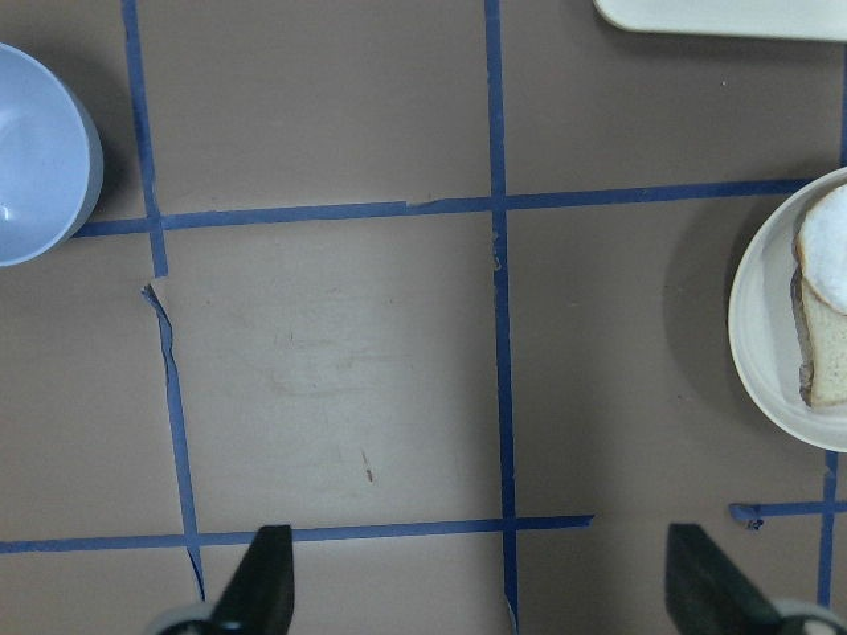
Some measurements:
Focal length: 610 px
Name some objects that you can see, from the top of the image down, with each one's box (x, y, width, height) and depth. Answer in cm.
light blue bowl: [0, 44, 103, 222]; 41.5 cm
white plate: [728, 168, 119, 283]; 43.3 cm
bread slice: [791, 269, 56, 140]; 41.8 cm

